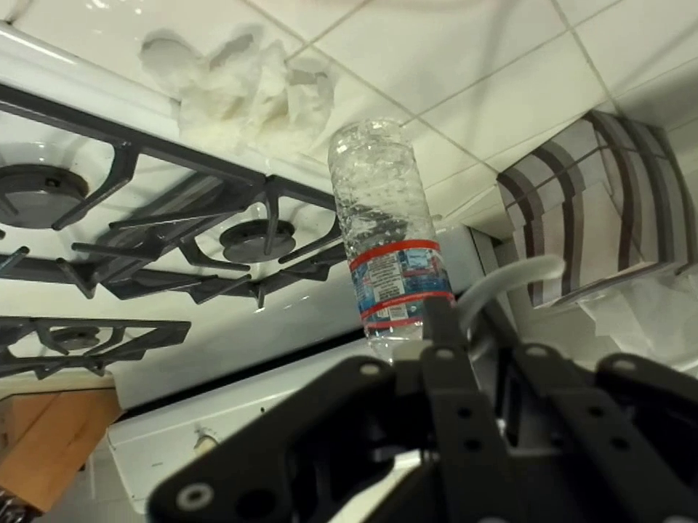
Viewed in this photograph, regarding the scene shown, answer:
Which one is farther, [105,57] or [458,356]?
[105,57]

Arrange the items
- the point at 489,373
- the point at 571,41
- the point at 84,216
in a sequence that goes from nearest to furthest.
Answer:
the point at 489,373 < the point at 571,41 < the point at 84,216

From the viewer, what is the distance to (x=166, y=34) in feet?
0.88

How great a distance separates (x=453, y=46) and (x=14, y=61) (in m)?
0.23

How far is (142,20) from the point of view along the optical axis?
25.9 centimetres

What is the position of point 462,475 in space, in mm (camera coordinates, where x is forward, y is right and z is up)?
(79, 17, -32)

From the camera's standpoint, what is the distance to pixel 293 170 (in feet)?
1.42

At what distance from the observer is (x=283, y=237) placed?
56.2 centimetres

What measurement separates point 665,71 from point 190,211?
37.5cm

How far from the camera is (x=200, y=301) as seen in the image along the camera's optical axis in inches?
25.34

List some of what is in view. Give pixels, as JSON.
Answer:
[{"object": "white hook", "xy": [518, 278]}]

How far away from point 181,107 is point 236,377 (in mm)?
591

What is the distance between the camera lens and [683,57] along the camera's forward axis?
14.70 inches

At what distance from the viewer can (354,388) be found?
11.2 centimetres

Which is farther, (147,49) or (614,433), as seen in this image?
(147,49)

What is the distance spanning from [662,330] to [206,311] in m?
0.59

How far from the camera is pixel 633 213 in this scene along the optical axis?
39.0 cm

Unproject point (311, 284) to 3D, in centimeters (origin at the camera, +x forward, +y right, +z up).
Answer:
(73.1, -5.1, -3.1)
